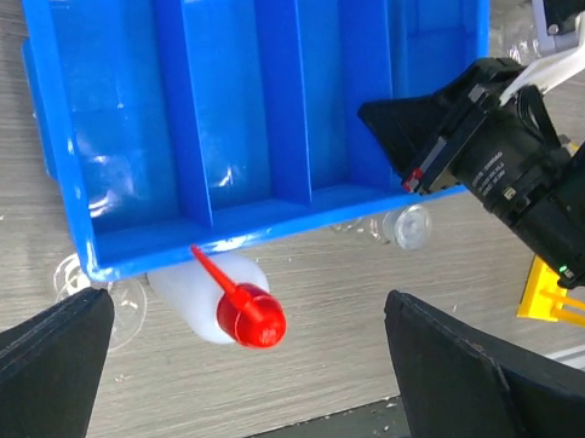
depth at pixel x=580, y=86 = 64 cm
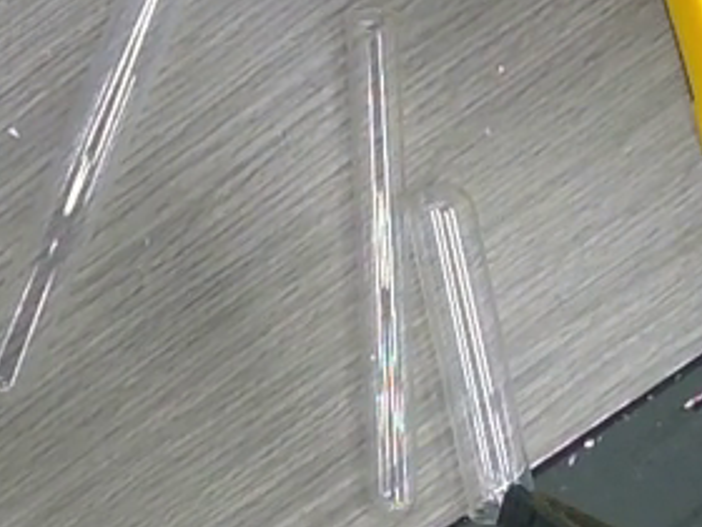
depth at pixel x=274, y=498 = 30 cm
